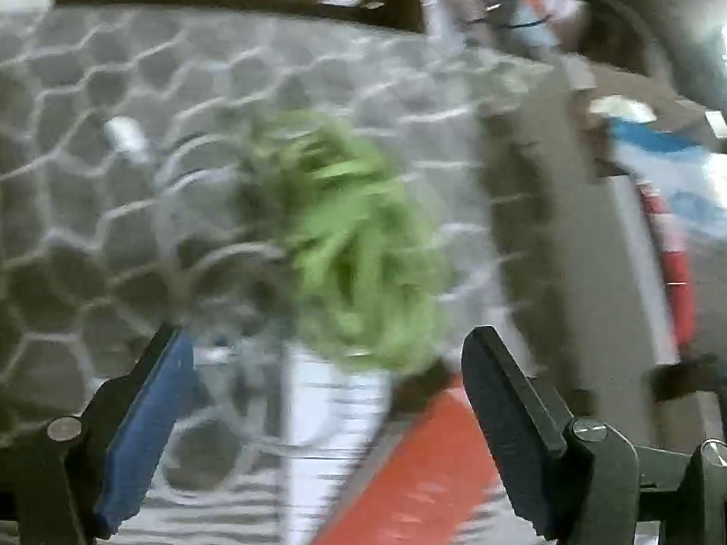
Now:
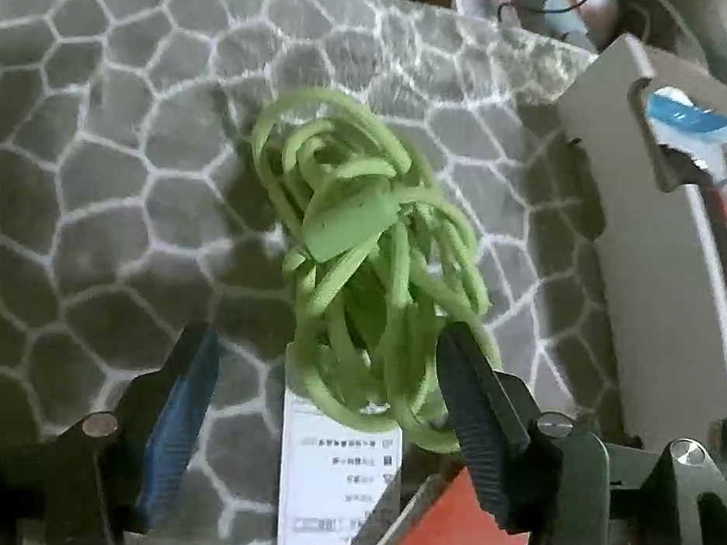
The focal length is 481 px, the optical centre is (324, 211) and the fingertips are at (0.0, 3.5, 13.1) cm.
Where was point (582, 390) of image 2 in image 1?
[538, 349]
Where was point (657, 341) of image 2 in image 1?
[600, 308]
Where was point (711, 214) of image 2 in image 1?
[640, 205]
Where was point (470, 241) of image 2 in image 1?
[437, 227]
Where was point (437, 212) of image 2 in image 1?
[408, 204]
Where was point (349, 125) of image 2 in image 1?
[329, 138]
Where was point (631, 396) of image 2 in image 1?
[582, 355]
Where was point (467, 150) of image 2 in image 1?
[433, 154]
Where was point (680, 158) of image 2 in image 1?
[611, 160]
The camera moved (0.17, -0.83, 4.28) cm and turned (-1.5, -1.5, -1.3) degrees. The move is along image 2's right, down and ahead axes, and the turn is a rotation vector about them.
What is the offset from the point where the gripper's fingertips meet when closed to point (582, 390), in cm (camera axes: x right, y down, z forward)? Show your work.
Same point in image 1: (538, 349)
Lens distortion: too large to triangulate
Depth ≈ 17.0 cm
Right of the camera ≈ 10.7 cm
Down from the camera ≈ 7.5 cm
Offset = (right, down, depth) - fingertips = (10.7, 7.5, 17.0) - (0.0, 3.5, 13.1) = (10.7, 4.0, 3.9) cm
Is that point where the fingertips would close? no
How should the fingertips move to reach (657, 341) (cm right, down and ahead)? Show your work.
Same point in image 1: (600, 308)
Lens distortion: too large to triangulate
Depth ≈ 15.5 cm
Right of the camera ≈ 13.4 cm
Down from the camera ≈ 5.2 cm
Offset = (right, down, depth) - fingertips = (13.4, 5.2, 15.5) - (0.0, 3.5, 13.1) = (13.4, 1.7, 2.4) cm
Is that point where the fingertips would close? no
